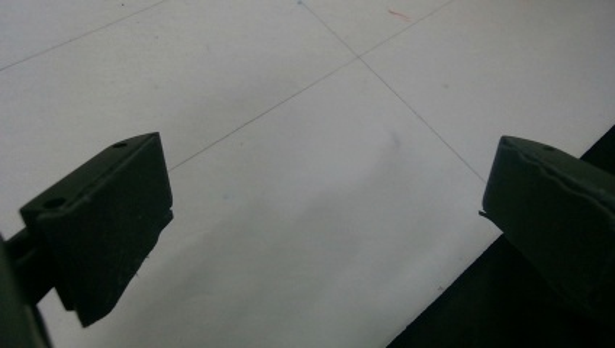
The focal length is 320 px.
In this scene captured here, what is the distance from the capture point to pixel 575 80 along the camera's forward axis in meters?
0.168

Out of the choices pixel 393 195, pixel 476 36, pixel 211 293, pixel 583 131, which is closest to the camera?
pixel 211 293

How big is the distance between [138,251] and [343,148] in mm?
95

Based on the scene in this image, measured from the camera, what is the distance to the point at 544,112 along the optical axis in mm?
158

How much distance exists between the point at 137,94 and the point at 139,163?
9.2 centimetres

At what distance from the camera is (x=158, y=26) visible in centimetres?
16.3

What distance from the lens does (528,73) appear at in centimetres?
16.8

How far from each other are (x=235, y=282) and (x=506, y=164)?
3.73 inches

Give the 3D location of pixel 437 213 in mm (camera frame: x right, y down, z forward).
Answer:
(55, 17, 132)

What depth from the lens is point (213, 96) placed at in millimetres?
148

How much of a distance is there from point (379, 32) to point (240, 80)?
0.266 ft

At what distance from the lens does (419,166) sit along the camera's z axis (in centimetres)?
14.1

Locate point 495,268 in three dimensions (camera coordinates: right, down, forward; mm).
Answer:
(75, 38, 123)

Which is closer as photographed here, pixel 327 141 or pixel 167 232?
pixel 167 232

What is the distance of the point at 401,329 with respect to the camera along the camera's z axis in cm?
11.3

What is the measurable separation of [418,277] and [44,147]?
163 mm

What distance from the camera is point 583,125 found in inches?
6.15

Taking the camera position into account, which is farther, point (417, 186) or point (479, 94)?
point (479, 94)

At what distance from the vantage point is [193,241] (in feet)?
0.395

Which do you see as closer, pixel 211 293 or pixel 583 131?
pixel 211 293

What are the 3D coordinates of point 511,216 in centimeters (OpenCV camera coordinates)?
(5.0, 1.1, 7.6)

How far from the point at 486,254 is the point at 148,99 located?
16.2 cm

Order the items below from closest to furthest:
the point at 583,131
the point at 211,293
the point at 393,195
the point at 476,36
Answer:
the point at 211,293, the point at 393,195, the point at 583,131, the point at 476,36
